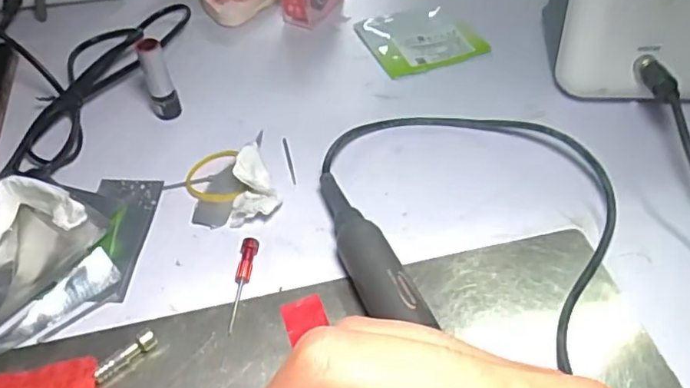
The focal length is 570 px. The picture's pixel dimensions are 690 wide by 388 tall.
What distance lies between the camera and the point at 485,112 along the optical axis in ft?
1.352

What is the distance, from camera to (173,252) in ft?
1.105

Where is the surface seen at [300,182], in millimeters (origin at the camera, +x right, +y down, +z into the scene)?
(-29, -7, 370)

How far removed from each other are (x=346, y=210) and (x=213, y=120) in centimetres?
14.5

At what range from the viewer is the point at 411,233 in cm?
34.1

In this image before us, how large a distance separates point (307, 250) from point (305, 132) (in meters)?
0.104

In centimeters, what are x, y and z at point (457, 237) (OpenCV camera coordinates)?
(6.7, 2.6, 33.8)

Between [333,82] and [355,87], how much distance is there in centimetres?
1.9

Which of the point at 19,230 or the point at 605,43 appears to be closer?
the point at 19,230

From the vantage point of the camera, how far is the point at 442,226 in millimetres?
345

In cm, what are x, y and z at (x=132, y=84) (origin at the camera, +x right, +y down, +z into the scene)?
(-16.0, -8.2, 42.9)

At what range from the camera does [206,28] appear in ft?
1.576

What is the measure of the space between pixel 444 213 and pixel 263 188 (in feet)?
0.373

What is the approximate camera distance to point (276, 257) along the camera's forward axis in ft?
1.094

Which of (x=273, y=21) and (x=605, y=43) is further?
(x=273, y=21)

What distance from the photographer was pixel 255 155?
1.178 feet

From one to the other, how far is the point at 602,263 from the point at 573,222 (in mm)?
30

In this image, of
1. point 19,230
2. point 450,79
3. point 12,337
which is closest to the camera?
point 12,337

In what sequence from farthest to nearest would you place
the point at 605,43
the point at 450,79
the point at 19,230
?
the point at 450,79 → the point at 605,43 → the point at 19,230

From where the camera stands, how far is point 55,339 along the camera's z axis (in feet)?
0.996

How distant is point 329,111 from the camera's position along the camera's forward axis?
423 mm

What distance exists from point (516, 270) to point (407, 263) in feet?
0.202

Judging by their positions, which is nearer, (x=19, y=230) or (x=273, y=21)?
(x=19, y=230)
